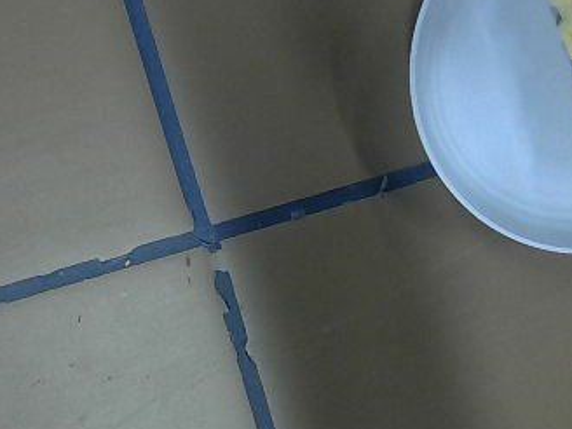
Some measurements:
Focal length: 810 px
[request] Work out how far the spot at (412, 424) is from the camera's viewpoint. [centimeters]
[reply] 48.7 centimeters.
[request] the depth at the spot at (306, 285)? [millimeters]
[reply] The camera is 470 millimeters from the spot at (306, 285).
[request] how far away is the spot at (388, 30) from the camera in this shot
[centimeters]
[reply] Around 45.0 centimeters.
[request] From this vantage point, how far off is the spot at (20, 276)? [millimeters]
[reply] I'd estimate 457 millimeters.
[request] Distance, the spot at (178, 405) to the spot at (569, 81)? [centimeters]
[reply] approx 29.2 centimeters
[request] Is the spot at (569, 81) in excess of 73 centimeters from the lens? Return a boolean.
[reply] false
